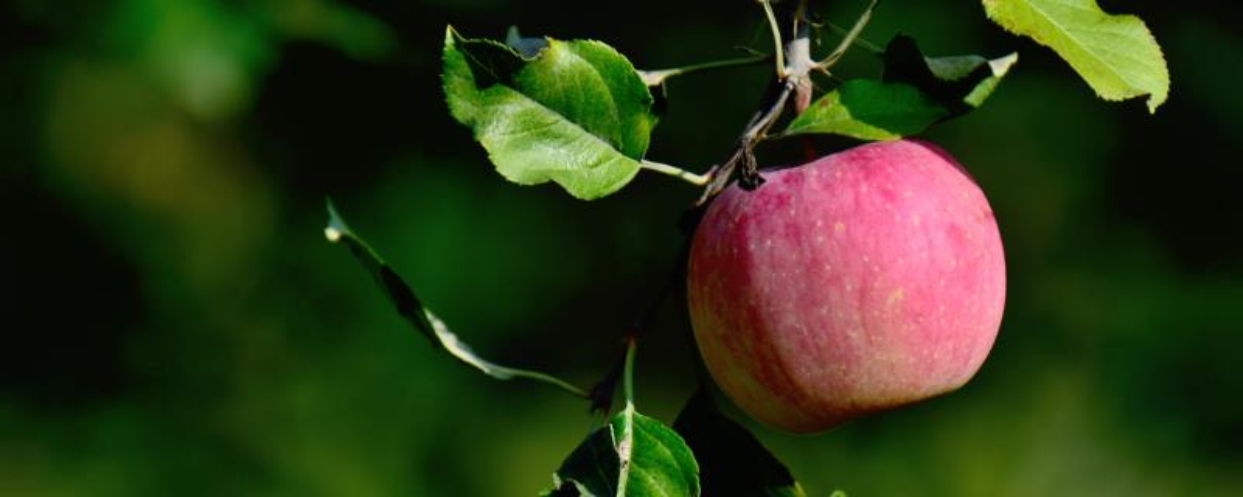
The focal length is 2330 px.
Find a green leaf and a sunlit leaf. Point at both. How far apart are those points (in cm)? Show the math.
Green leaf: pixel (420, 312), depth ~ 56.0 cm
Sunlit leaf: pixel (552, 111), depth ~ 53.7 cm
Gap in the image plane ~ 5.7 cm
Depth gap = 56.0 - 53.7 = 2.3 cm
Distance = sqrt(gap in the image plane**2 + depth gap**2) = sqrt(5.7**2 + 2.3**2) = 6.1 cm
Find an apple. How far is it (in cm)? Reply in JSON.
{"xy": [846, 286], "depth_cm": 54.1}
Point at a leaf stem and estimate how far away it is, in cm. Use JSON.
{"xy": [696, 67], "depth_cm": 55.3}
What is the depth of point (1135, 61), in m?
0.524
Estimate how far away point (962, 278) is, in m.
0.550
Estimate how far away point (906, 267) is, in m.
0.541
